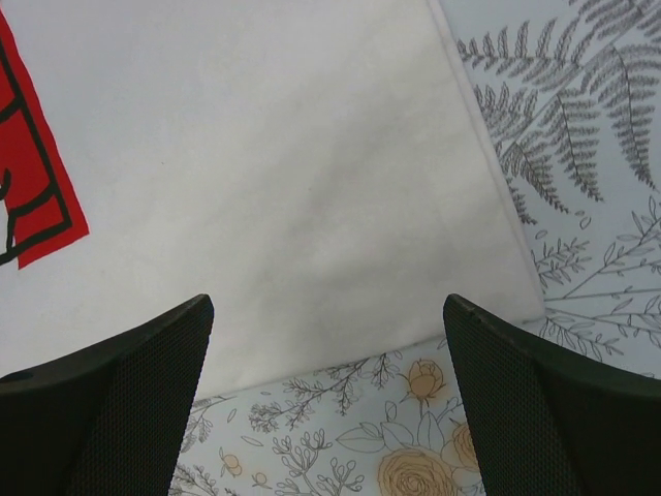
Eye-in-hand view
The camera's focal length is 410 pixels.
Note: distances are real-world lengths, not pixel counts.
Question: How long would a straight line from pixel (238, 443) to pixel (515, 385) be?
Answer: 0.188 m.

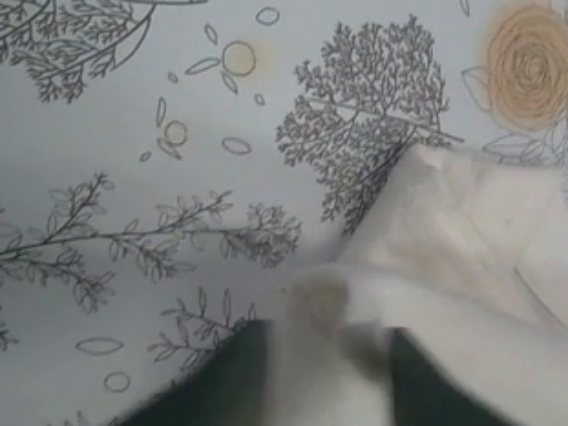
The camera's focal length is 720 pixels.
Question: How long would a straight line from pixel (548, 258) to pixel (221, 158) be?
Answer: 0.119 m.

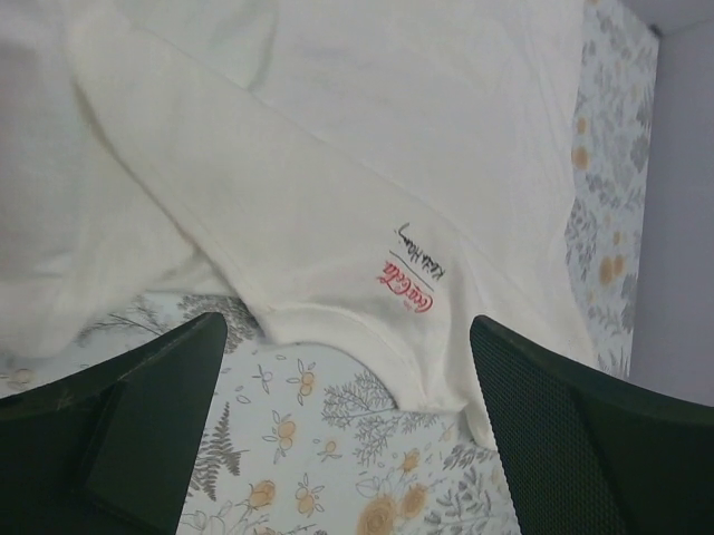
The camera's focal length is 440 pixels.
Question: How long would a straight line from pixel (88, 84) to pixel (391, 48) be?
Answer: 0.217 m.

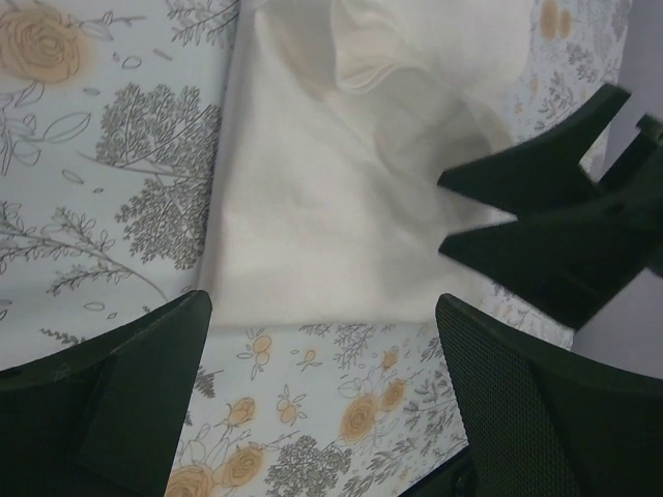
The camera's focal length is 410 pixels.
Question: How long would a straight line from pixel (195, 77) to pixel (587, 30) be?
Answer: 0.501 m.

